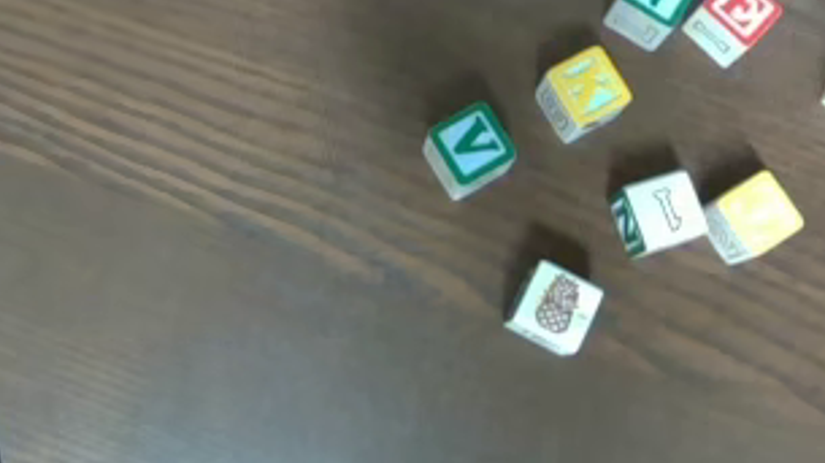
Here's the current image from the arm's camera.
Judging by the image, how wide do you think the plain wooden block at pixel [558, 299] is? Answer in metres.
~0.031 metres
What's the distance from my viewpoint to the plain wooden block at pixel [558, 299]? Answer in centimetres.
~37.3 centimetres
